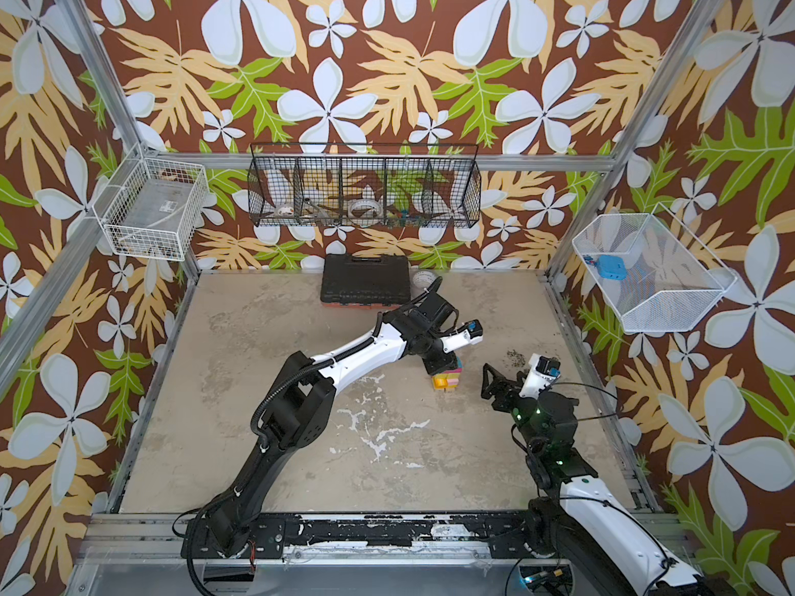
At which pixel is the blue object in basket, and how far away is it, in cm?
(612, 267), 87.4 cm
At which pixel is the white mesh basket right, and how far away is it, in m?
(656, 276), 0.829 m
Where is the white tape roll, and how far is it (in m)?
(363, 208), 1.008 m
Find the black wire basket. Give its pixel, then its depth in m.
(299, 184), 0.988 m
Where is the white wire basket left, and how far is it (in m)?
(152, 207), 0.877 m
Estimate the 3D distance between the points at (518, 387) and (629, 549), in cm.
30.5
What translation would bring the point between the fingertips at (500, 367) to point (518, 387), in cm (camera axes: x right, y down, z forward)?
-0.5, 2.3, -10.1
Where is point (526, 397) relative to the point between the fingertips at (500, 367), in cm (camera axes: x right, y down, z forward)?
1.1, 4.3, -10.1
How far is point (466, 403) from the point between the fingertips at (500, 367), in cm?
15.5
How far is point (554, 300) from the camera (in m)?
1.196
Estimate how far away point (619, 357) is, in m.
0.957
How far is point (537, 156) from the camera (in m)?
0.957
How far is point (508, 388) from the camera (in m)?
0.741
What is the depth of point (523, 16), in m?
0.724
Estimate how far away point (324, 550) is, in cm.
74.4
